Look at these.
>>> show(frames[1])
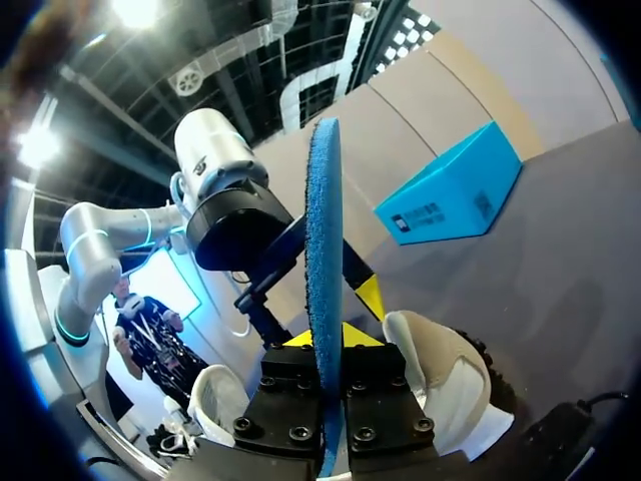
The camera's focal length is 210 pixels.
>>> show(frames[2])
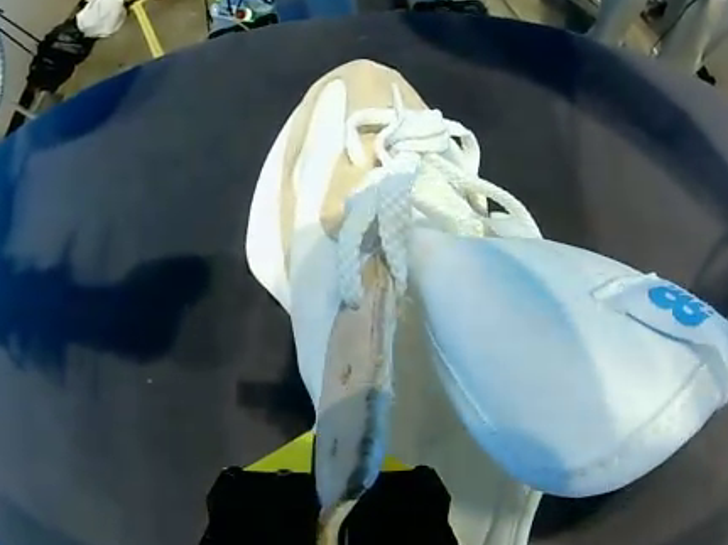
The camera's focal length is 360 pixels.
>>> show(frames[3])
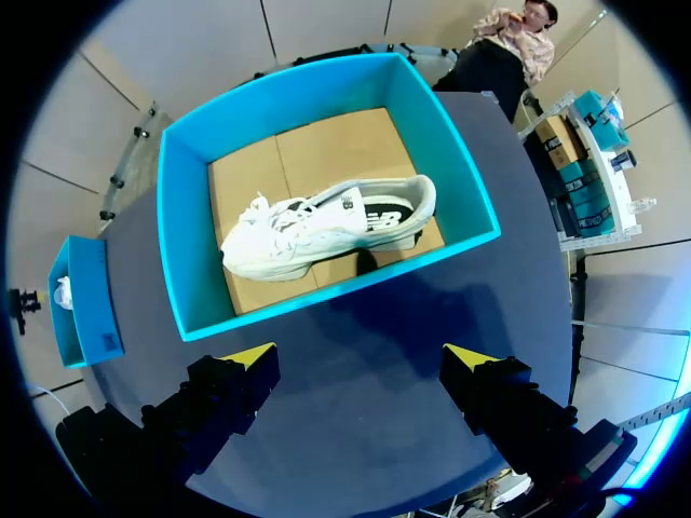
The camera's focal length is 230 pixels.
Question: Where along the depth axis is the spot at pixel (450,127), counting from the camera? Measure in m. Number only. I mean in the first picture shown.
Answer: 1.54

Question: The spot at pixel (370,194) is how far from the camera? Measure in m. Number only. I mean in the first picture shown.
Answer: 1.82

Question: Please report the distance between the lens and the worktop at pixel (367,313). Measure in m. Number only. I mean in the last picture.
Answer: 0.34

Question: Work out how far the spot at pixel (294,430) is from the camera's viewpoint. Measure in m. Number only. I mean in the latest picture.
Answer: 0.32

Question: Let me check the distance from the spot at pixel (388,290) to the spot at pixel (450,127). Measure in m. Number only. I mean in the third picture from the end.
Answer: 1.90

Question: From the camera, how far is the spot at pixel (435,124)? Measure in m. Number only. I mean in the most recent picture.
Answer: 0.24

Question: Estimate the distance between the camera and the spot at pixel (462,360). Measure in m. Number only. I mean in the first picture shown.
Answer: 0.08

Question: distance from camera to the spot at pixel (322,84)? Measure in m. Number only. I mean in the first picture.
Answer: 4.35

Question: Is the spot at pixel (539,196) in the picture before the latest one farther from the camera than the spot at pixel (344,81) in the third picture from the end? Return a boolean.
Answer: false

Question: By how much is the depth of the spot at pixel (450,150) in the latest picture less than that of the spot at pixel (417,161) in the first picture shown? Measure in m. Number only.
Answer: 1.48

